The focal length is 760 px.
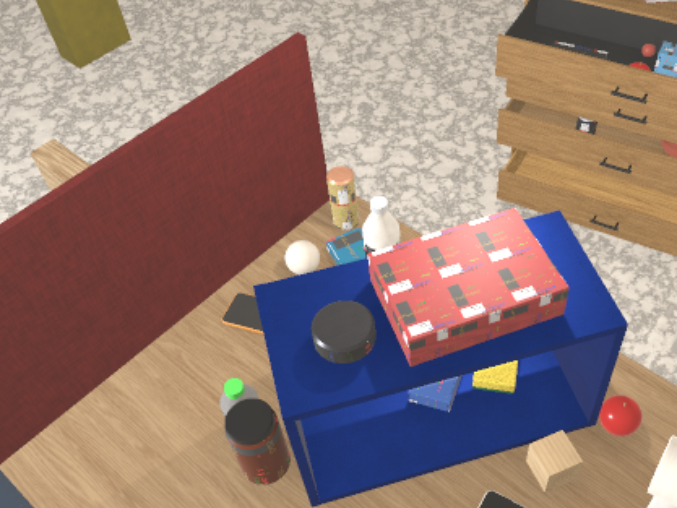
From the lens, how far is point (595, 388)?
3.749ft

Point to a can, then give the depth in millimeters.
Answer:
(343, 331), 1007 millimeters

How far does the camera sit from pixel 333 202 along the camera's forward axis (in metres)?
1.507

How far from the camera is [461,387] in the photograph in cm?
127.5

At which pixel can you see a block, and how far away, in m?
[554, 461], 1.121 m

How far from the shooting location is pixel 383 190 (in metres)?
2.959

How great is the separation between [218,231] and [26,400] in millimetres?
453

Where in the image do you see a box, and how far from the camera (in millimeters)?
[466,286], 1003 millimeters

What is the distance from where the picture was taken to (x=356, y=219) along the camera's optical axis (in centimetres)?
155.0

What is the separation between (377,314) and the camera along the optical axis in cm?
106.4

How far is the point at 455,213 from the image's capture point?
2841mm

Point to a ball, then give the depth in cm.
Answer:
(302, 257), 144.7 cm

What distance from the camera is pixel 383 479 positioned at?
3.874 feet

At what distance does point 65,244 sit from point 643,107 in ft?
5.330

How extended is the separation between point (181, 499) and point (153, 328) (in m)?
0.395

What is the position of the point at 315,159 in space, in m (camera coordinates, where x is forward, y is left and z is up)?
(1.629, 0.047, 0.198)

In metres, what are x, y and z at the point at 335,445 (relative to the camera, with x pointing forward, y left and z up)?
(1.229, 0.005, -0.310)

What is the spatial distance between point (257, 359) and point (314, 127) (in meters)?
0.497
